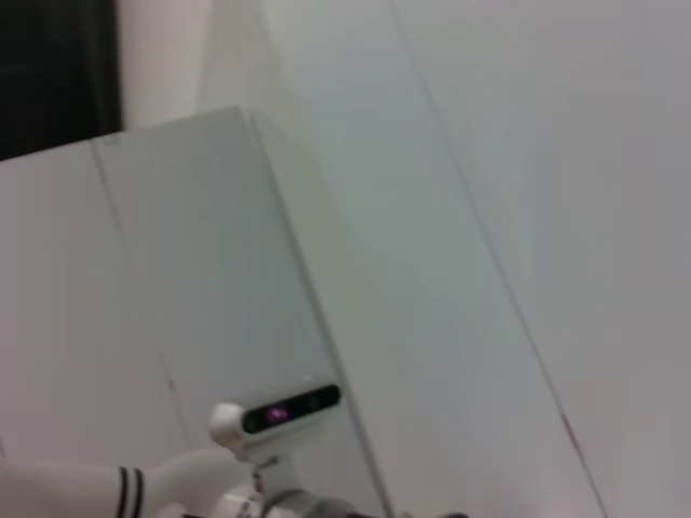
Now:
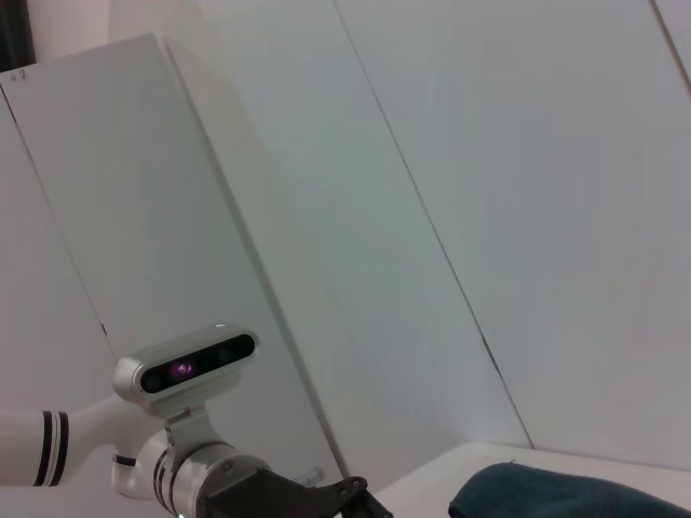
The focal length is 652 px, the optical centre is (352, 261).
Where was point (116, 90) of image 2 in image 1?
[200, 157]
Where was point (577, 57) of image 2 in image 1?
[670, 129]
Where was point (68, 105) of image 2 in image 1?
[155, 170]
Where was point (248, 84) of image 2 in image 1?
[327, 153]
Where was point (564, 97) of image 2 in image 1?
[656, 169]
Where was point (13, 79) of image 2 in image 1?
[106, 144]
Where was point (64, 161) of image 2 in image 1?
[147, 222]
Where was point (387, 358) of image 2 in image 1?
[456, 432]
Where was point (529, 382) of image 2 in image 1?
[613, 466]
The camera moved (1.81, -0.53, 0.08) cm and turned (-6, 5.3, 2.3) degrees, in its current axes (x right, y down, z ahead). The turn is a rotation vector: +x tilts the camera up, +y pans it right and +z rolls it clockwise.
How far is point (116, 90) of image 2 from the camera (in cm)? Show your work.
Same point in image 1: (200, 157)
Lens distortion: small
With the camera's turn undone = (200, 157) rotated by (6, -5.3, -2.3) degrees = (125, 89)
Disparity in x = 125 - 116 = 9 px, too small to triangulate
Depth by eye ≈ 166.6 cm
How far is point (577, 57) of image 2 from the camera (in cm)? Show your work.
Same point in image 1: (670, 129)
Lens distortion: small
With the camera's turn undone = (670, 129) rotated by (6, -5.3, -2.3) degrees = (599, 51)
Disparity in x = 599 - 577 = 22 px
Pixels from centre = 599 - 352 = 247 px
Depth = (focal length * move right - pixels from centre * move ahead) / disparity = (652 * 1.81 - 247 * 0.08) / 22 = (1180.12 - 19.76) / 22 = 1160.36 / 22 = 52.7 cm
